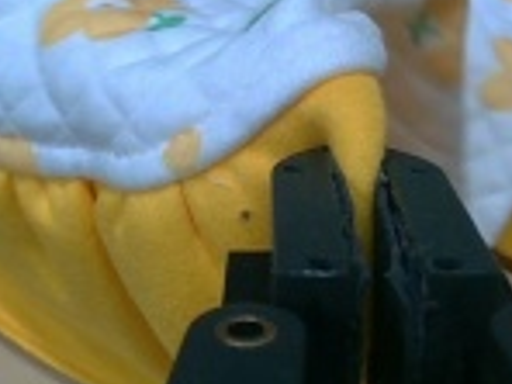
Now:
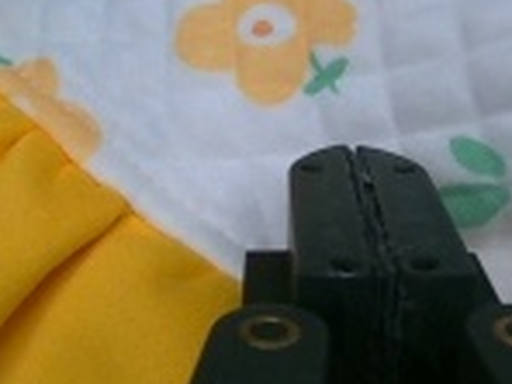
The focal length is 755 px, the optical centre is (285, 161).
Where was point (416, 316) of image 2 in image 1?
on the gripper
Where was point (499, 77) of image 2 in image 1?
hidden
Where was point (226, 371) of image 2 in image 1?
on the gripper
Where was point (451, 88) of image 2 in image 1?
hidden
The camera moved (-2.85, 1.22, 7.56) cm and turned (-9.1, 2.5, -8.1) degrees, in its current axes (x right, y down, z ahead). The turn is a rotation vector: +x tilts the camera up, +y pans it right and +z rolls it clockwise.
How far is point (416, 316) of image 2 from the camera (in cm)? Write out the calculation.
In image 1: it moves with the camera, so can't triangulate
Depth ≈ 7.3 cm
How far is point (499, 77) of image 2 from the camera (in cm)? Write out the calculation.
In image 1: hidden, so can't triangulate
Depth ≈ 9.1 cm
